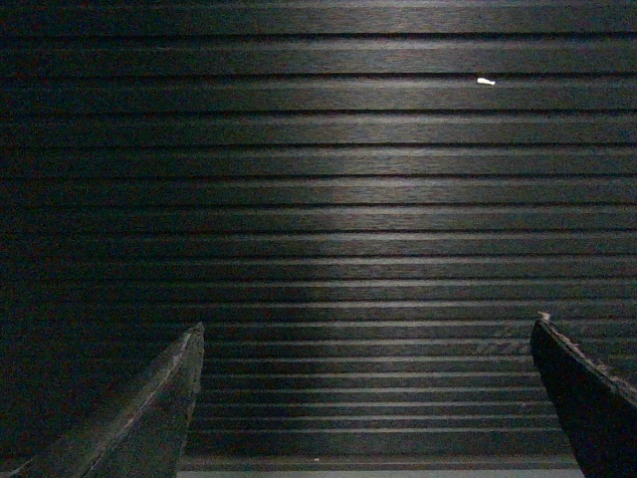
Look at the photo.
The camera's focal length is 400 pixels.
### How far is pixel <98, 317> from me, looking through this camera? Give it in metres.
0.337 m

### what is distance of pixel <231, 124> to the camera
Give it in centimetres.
25.9 cm

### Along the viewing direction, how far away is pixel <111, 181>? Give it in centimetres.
27.9 cm

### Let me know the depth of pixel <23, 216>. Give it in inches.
11.5 in

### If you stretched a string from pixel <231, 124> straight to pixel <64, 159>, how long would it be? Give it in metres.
0.120 m

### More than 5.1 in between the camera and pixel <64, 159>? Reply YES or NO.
YES

